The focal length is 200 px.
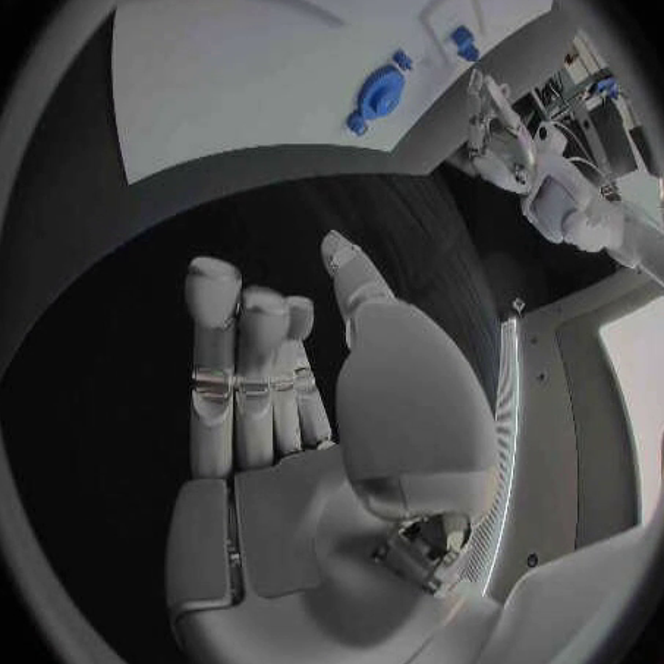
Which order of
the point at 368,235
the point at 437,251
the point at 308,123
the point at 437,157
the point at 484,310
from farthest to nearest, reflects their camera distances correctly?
the point at 484,310
the point at 437,251
the point at 368,235
the point at 437,157
the point at 308,123

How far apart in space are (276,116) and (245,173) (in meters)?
0.06

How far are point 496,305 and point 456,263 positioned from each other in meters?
1.13

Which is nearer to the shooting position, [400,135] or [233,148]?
[233,148]

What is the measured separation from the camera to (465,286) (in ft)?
4.73

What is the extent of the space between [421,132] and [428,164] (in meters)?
0.24

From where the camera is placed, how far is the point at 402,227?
106.9 centimetres

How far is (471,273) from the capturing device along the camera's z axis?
1544mm

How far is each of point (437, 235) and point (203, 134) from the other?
5.002 ft

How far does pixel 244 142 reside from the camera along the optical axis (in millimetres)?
142

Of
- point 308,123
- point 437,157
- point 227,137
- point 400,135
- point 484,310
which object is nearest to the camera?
point 227,137

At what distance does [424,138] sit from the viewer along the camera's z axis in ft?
1.12

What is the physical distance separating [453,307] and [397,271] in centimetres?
61.5

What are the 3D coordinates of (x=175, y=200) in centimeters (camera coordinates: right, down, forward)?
(-15.1, -10.2, 14.0)

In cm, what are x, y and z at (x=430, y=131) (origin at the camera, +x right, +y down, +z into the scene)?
(21.9, -36.1, 32.4)

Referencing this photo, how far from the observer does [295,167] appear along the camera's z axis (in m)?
0.23

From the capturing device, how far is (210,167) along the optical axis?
14.3 centimetres

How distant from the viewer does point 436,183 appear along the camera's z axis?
139.2 centimetres

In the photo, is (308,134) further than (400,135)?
No

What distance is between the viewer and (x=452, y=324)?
125.6cm

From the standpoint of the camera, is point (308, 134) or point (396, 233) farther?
point (396, 233)

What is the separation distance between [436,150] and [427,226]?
0.88 m

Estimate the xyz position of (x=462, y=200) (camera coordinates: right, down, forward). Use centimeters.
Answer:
(134.5, -109.5, 161.4)
